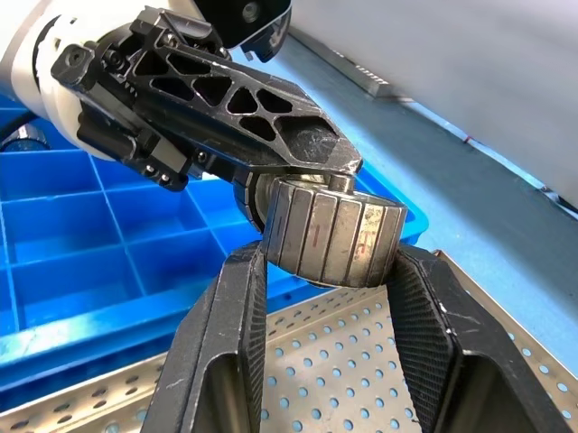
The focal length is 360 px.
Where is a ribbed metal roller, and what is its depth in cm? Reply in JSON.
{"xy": [331, 234], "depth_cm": 8.1}
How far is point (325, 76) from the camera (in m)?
0.730
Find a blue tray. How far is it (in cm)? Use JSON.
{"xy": [109, 254], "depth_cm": 20.4}
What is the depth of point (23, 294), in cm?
18.9
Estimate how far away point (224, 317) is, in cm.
6.5
